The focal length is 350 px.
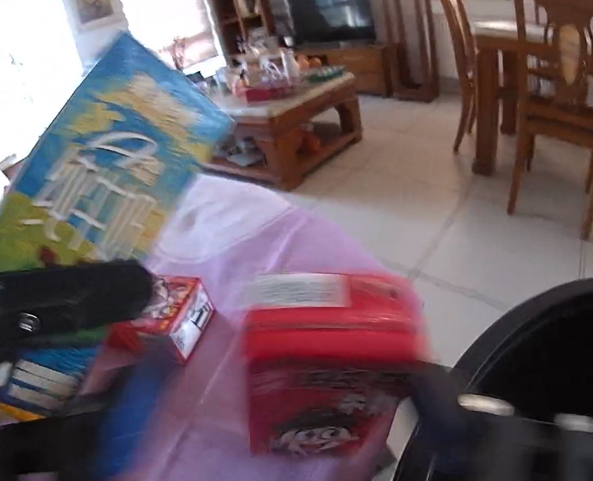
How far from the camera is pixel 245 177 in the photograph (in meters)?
2.049

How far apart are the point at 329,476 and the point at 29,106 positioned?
3697mm

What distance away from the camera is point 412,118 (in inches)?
94.79

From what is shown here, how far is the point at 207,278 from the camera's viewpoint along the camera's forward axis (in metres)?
0.261

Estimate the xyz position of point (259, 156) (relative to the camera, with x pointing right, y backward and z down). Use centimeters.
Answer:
(-21.2, -199.4, -48.9)

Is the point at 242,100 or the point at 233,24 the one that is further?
the point at 233,24

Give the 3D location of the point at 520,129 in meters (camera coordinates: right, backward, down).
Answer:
(0.916, -1.170, -0.453)

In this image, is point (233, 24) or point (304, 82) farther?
point (233, 24)

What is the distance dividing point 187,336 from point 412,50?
10.657 ft

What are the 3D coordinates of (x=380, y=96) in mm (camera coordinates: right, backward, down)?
(765, -2929, -1296)

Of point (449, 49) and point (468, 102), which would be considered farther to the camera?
point (449, 49)

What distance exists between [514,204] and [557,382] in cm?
142.3

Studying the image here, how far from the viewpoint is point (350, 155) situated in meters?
2.056

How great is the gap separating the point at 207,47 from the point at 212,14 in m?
0.449

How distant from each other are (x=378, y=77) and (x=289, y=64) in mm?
1318

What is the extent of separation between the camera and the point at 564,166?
1.571 m

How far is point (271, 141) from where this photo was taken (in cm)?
167.0

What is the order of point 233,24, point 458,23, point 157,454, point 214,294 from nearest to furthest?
point 157,454
point 214,294
point 458,23
point 233,24

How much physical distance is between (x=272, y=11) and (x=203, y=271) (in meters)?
3.963

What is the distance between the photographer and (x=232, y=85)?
2.081 m

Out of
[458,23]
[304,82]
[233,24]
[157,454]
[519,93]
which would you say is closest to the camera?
[157,454]

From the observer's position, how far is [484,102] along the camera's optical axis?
4.696 ft

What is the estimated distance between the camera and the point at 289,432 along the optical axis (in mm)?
119
